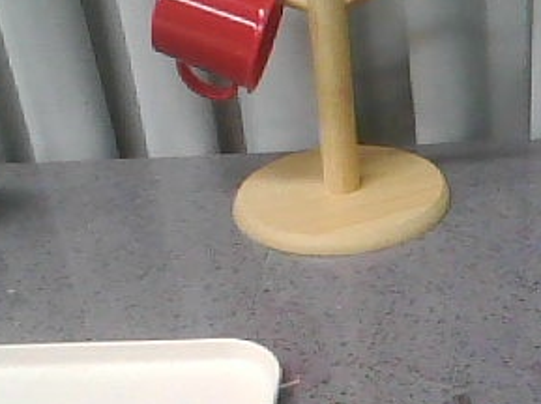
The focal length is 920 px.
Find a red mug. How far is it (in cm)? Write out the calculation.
Pixel: (218, 14)
Endpoints: (154, 8), (272, 45)
Apparent size = sqrt((272 - 154)**2 + (45 - 8)**2) = 124 px
Actual size ~ 7.3 cm
Distance from the camera = focal length * actual size / apparent size = 920 * 7.3 / 124 = 54.2 cm
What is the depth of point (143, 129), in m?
0.745
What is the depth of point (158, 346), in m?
0.490
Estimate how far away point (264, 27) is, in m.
0.552
